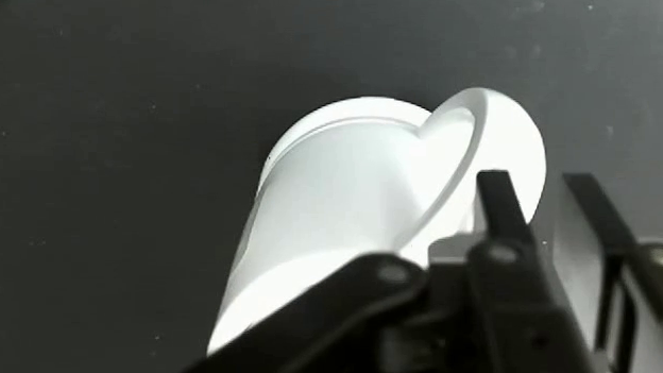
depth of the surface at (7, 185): 48.9 centimeters
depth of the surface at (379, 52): 43.8 centimeters
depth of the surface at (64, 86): 46.0 centimeters
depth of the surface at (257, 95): 45.3 centimeters
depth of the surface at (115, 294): 51.5 centimeters
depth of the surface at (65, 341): 53.2 centimeters
